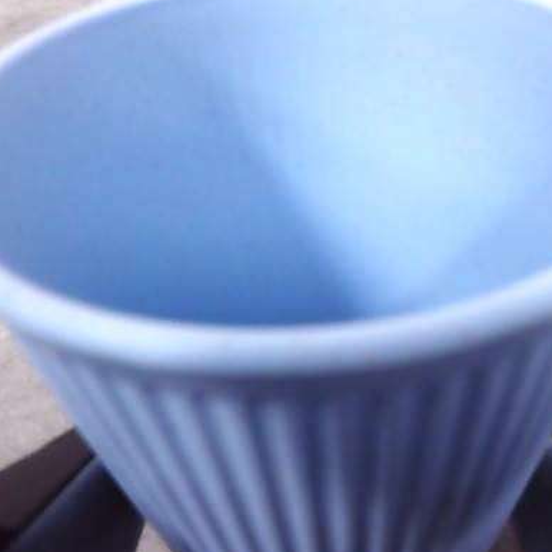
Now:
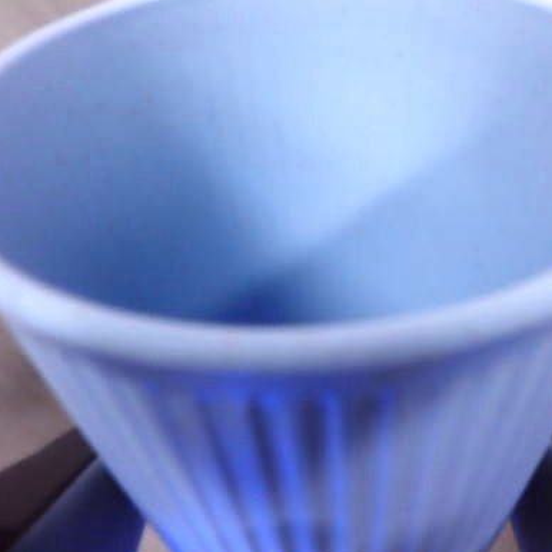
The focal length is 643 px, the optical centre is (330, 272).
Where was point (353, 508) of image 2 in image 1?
moved
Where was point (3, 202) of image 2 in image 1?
moved
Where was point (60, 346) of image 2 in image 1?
on the gripper
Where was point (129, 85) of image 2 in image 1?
moved
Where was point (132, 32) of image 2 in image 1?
moved
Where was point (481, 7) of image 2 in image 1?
moved
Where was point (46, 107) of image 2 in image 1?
moved
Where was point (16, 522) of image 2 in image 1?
on the gripper
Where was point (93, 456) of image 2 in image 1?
on the gripper
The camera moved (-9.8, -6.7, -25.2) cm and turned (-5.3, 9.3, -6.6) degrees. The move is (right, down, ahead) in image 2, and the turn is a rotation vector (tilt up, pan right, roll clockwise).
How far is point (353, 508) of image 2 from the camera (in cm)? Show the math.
Match in image 1: it moved, so can't triangulate
Estimated depth ≈ 6.7 cm
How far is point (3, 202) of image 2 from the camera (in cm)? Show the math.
Match in image 1: it moved, so can't triangulate
Estimated depth ≈ 7.9 cm
